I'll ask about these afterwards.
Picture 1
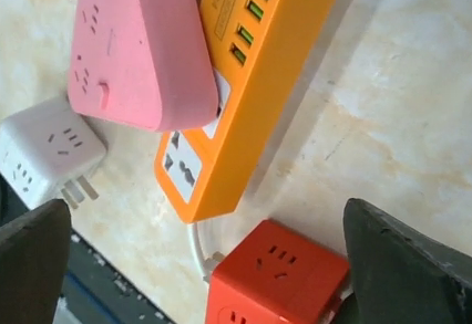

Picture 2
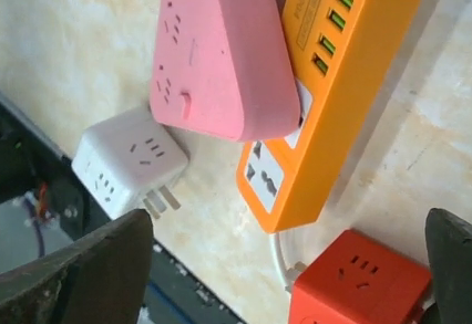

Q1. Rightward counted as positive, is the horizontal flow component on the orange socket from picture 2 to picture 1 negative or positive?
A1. negative

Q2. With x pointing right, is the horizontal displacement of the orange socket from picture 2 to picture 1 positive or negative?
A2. negative

